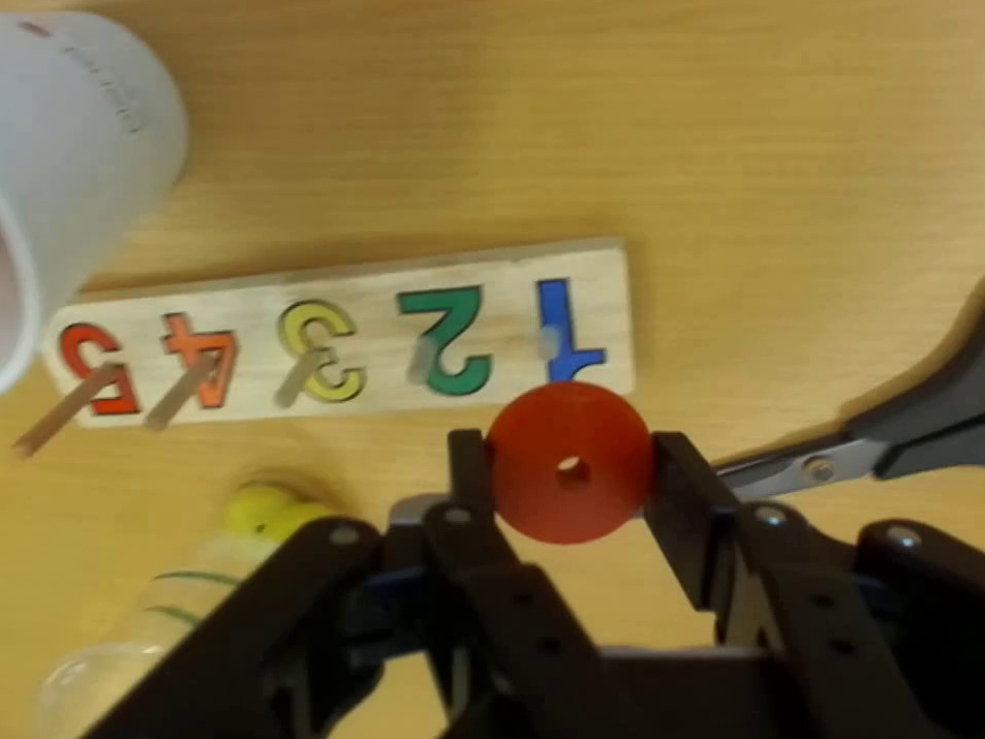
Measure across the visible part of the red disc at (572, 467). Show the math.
Real span ≈ 3.4 cm
Edge pixels: (564, 382), (579, 542)
Span in pixels = √((579 − 564)² + (542 − 382)²) = 161 px
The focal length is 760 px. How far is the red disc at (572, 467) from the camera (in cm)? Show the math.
Depth = focal length × real span / span in pixels = 760 × 3.4 / 161 = 16.0 cm
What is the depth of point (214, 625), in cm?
9.8
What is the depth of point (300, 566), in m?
0.111
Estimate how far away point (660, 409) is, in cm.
27.2
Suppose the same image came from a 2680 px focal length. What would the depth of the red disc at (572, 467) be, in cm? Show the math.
Depth = focal length × real span / span in pixels = 2680 × 3.4 / 161 = 56.6 cm
